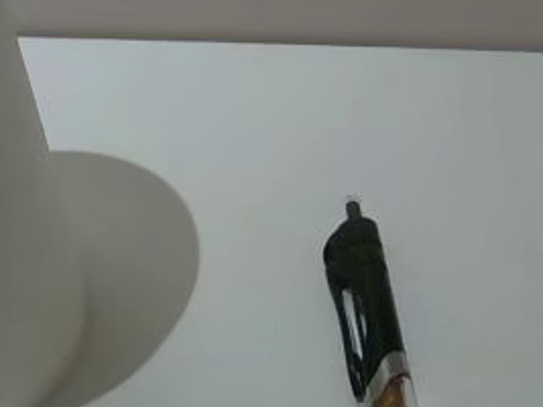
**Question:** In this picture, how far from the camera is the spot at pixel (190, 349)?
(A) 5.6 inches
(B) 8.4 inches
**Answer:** (B)

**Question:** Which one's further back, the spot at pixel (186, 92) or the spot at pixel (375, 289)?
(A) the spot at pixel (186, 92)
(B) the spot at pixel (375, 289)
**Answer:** (A)

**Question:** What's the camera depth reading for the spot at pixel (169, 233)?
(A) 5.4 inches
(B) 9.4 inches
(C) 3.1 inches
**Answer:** (B)

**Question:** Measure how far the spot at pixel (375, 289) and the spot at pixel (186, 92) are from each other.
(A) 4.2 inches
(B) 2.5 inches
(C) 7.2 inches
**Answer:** (A)

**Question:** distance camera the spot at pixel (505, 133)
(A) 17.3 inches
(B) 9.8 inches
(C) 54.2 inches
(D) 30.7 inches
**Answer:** (B)

